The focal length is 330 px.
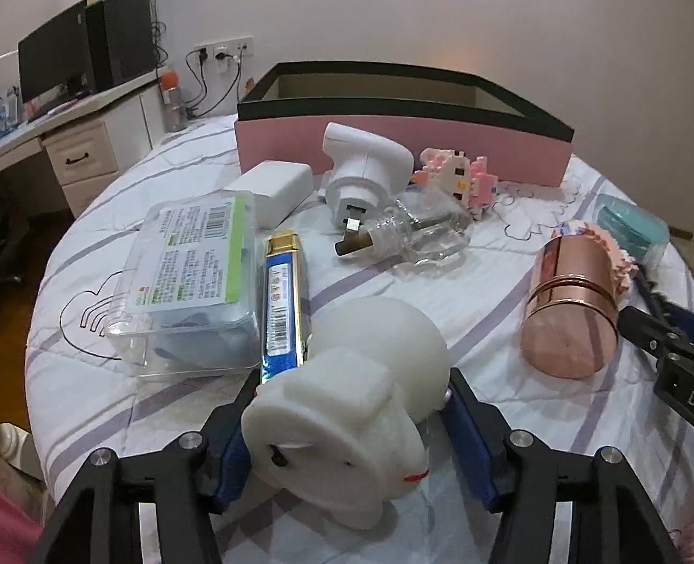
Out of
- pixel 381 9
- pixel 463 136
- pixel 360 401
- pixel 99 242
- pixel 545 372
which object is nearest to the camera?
pixel 360 401

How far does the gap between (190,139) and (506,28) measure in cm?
142.1

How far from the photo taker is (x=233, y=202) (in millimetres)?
150

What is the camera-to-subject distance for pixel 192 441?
0.234ft

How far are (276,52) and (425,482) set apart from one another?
1419 millimetres

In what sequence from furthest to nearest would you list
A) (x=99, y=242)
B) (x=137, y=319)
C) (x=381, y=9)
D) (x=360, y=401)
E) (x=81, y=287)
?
(x=381, y=9) → (x=99, y=242) → (x=81, y=287) → (x=137, y=319) → (x=360, y=401)

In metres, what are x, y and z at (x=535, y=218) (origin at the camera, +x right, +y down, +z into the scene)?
(0.139, -0.048, 0.212)

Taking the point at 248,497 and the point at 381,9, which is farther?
the point at 381,9

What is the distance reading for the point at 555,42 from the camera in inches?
37.93

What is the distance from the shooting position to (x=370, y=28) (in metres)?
1.01

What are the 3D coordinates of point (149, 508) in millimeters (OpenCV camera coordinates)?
(-69, 77, 78)

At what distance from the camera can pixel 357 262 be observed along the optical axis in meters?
0.17

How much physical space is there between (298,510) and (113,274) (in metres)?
0.16

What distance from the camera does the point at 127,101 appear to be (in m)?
0.81

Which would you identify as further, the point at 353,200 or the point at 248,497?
the point at 353,200

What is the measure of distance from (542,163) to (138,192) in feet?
1.12

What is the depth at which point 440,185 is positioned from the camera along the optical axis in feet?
0.63

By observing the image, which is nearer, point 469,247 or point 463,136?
point 469,247

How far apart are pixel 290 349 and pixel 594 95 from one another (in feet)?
6.21

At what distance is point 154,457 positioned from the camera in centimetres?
6.6

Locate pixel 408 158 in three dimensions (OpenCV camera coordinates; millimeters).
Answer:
(37, -74, 185)

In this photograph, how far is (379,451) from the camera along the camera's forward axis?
0.07 meters

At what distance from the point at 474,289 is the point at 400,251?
0.04 m
